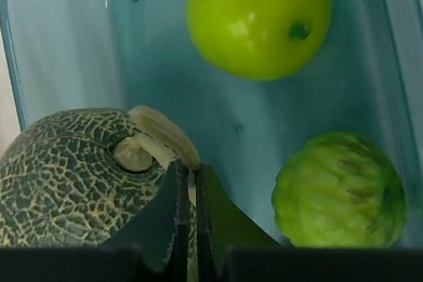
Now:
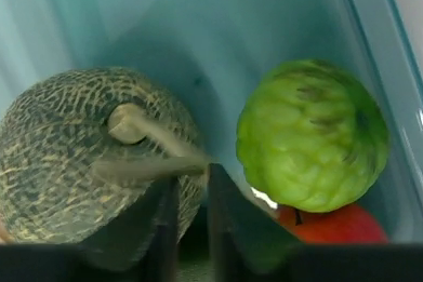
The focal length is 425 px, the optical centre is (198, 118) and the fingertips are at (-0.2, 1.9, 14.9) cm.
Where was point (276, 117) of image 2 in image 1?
[317, 179]
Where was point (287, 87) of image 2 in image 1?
[331, 156]
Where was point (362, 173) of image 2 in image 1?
[379, 243]
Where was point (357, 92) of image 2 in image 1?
[388, 173]
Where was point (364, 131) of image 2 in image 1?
[387, 207]
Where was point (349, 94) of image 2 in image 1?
[382, 174]
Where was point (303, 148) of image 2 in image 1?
[335, 211]
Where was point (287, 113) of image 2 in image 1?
[327, 179]
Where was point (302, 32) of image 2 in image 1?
[342, 108]
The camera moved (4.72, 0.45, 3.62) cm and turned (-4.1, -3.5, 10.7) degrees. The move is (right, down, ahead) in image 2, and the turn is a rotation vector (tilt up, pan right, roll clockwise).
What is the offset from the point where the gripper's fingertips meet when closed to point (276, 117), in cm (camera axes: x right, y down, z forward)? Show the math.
Match in image 1: (317, 179)
Lens distortion: small
Without the rotation = (317, 179) rotated by (4.1, 3.5, -10.7) degrees = (351, 123)
Shift in x = 351 - 276 = 75 px
Pixels from centre = 351 - 198 = 153 px
Depth = (focal length · move right - pixels from centre · move ahead) / shift = (425 · 4.72 - 153 · 3.62) / 75 = (2006 - 553.86) / 75 = 1452.14 / 75 = 19.4 cm
Right of the camera = (x - centre x) · depth / focal length = (276 - 198) · 19.4 / 425 = 3.6 cm
Down from the camera = (y - centre y) · depth / focal length = (117 - 118) · 19.4 / 425 = 0.0 cm
Offset = (right, down, depth) - fingertips = (3.6, 0.0, 19.4) - (-0.2, 1.9, 14.9) = (3.8, -1.9, 4.5) cm
Between the fingers? no
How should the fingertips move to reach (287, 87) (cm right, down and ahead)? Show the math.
Match in image 1: (331, 156)
Lens distortion: small
Without the rotation = (331, 156) rotated by (4.1, 3.5, -10.7) degrees = (362, 98)
Shift in x = 362 - 287 = 75 px
Pixels from centre = 362 - 198 = 164 px
Depth = (focal length · move right - pixels from centre · move ahead) / shift = (425 · 4.72 - 164 · 3.62) / 75 = (2006 - 593.68) / 75 = 1412.32 / 75 = 18.8 cm
Right of the camera = (x - centre x) · depth / focal length = (287 - 198) · 18.8 / 425 = 3.9 cm
Down from the camera = (y - centre y) · depth / focal length = (87 - 118) · 18.8 / 425 = -1.4 cm
Offset = (right, down, depth) - fingertips = (3.9, -1.4, 18.8) - (-0.2, 1.9, 14.9) = (4.1, -3.3, 3.9) cm
Between the fingers? no
